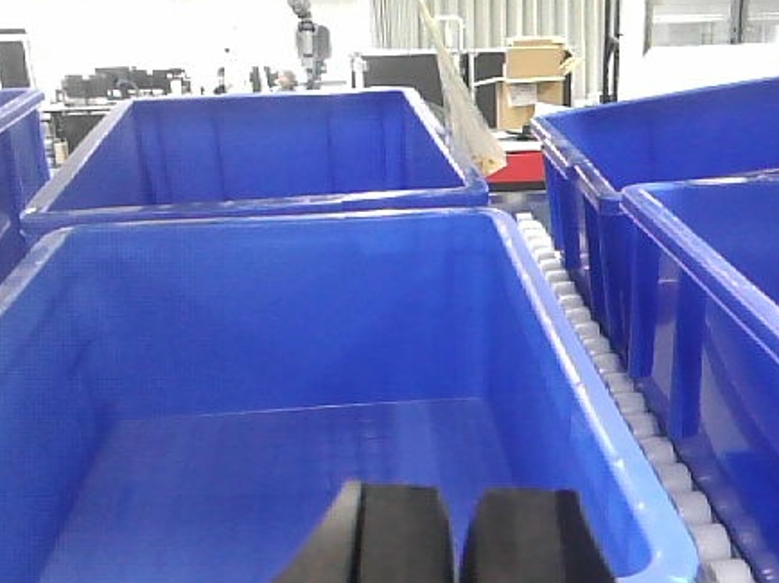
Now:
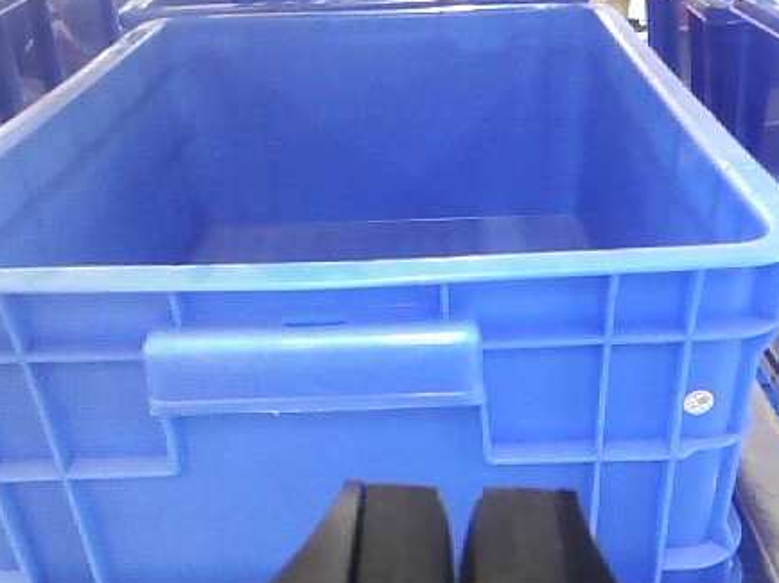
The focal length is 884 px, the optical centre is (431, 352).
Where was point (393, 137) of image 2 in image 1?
[302, 331]
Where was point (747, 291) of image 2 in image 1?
out of view
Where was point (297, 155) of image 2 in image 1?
[205, 350]
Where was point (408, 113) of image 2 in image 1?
[316, 309]
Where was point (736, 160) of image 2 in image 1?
[624, 448]
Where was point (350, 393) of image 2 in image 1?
out of view
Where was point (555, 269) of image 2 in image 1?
out of view
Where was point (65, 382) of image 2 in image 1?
out of view
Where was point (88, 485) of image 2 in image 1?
out of view
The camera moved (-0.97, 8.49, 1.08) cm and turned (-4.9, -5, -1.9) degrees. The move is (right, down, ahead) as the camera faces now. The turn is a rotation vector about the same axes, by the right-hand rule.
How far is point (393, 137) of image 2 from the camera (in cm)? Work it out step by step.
Same point in image 1: (302, 331)
Lens distortion: small
Without the rotation = (302, 331) rotated by (4.9, 5, 1.9) degrees = (382, 253)
Shift in y = 253 - 137 = 116 px
Pixels from centre = 253 - 352 = -99 px
Depth = (focal length * move down - pixels from centre * move ahead) / shift = (884 * 8.49 - (-99) * 1.08) / 116 = (7505.16 - (-106.92)) / 116 = 7612.08 / 116 = 65.6 cm
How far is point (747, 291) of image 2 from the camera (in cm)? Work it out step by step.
Same point in image 1: out of view, so can't triangulate
Depth by eye ~ 27.5 cm
